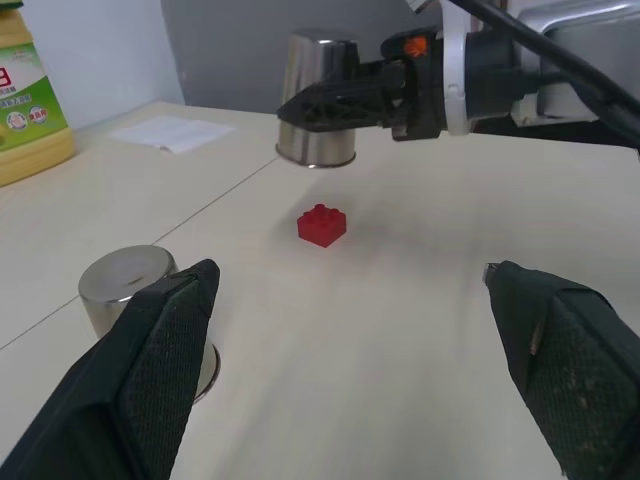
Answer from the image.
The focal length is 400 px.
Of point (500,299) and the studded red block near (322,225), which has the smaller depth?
Point (500,299) is closer.
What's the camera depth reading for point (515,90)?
Looks like 19.5 centimeters.
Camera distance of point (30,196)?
Its depth is about 47.0 centimeters.
